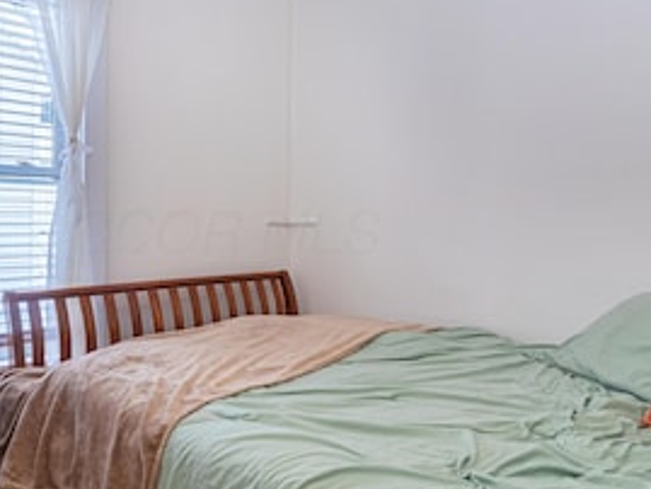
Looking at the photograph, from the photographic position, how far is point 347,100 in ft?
10.8

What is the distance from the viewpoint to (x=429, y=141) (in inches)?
117

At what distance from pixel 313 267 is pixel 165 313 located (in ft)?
3.33

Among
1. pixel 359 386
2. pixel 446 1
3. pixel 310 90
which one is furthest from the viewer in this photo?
pixel 310 90

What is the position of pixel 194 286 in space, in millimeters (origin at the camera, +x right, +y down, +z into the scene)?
(-696, 214, 2942)

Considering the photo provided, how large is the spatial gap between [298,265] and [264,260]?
21 cm

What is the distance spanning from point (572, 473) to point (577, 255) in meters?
1.33

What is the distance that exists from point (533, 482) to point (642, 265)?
138 cm

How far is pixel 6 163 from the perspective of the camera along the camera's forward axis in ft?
7.52

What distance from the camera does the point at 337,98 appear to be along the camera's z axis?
3.33m

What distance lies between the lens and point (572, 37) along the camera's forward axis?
102 inches

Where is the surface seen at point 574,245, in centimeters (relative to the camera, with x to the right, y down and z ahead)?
(96, 0, 259)

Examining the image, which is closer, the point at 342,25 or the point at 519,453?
the point at 519,453

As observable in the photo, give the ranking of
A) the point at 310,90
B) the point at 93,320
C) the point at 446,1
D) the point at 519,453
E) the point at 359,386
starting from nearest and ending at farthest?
the point at 519,453 → the point at 359,386 → the point at 93,320 → the point at 446,1 → the point at 310,90

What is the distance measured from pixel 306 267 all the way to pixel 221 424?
199cm

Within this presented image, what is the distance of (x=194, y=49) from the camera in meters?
3.03

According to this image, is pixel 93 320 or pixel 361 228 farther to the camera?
pixel 361 228

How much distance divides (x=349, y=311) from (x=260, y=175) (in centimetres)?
93

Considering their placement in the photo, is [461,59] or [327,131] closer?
[461,59]

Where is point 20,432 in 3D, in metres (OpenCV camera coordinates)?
(-1.06, 0.65, 1.88)

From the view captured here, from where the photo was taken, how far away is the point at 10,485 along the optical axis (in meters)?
1.84

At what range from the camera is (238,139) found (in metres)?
3.27

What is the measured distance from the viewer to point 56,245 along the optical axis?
96.3 inches
